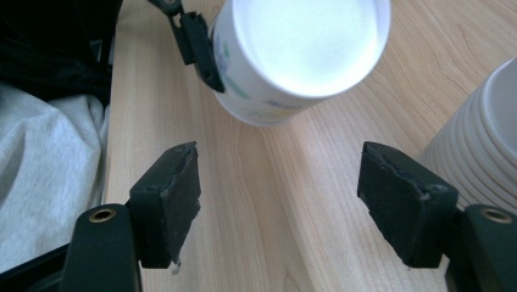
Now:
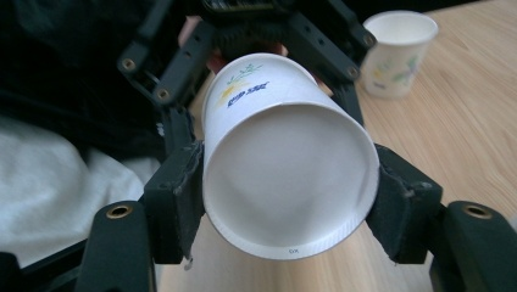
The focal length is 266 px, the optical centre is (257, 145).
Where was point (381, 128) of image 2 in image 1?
hidden
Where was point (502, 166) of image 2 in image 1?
[458, 58]
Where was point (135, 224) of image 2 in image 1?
on the gripper
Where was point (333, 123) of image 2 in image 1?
moved
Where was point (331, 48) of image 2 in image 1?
out of view
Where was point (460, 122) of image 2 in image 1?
[418, 19]
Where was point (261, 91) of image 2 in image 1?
out of view
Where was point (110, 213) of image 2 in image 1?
on the gripper
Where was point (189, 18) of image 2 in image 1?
out of view
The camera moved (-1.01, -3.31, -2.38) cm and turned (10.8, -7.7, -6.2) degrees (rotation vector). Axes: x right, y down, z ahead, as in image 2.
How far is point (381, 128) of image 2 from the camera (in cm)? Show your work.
In image 1: hidden, so can't triangulate
Depth by eye: about 29.8 cm
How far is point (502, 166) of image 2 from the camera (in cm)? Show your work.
In image 1: (458, 58)
Lens distortion: small
With the camera's turn undone = (458, 58) rotated by (-10.8, 7.7, 6.2) degrees = (518, 129)
Parallax in y = 129 - 166 = -37 px
Pixels from centre = 129 - 145 = -16 px
Depth = (focal length * move down - pixels from centre * move ahead) / parallax = (266 * (-3.31) - (-16) * (-2.38)) / (-37) = (-880.46 - 38.08) / (-37) = -918.54 / (-37) = 24.8 cm
